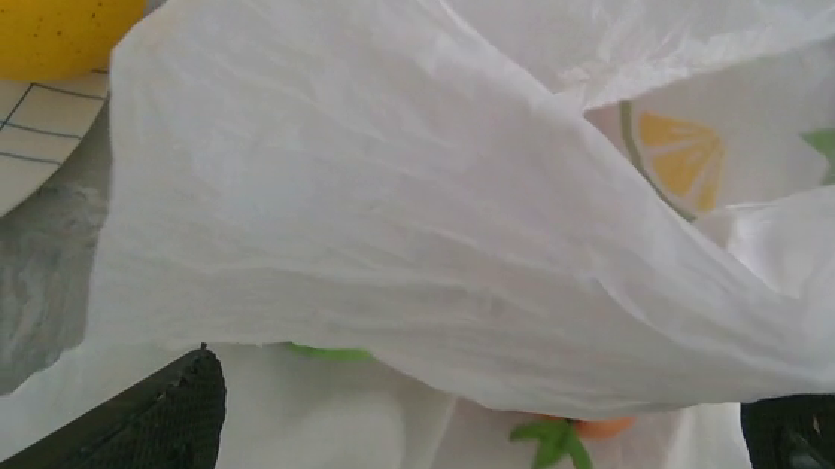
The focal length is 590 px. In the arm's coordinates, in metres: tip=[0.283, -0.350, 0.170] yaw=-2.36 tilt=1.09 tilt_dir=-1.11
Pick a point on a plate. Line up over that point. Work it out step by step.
Plate: at (48, 116)
Going straight down, the gripper lands at: (257, 454)
Gap right in the image ≈ -0.101 m
Gap up in the image ≈ 0.113 m
Image right, in the arm's axes = (cos(yaw), sin(yaw)) = (cos(-2.36), sin(-2.36)) = (-0.710, -0.704)
Image up, in the arm's axes = (-sin(yaw), cos(yaw)) = (0.704, -0.710)
Move = gap right · image right + gap up · image up = -0.101 · (-0.710, -0.704) + 0.113 · (0.704, -0.710) = (0.151, -0.009) m
Target = tip + move = (0.283, -0.350) + (0.151, -0.009) = (0.434, -0.359) m
Length of the move = √(0.151² + (-0.009)²) = 0.151 m
Already lined up (within 0.02 m)? 0.151 ≥ 0.02, so no
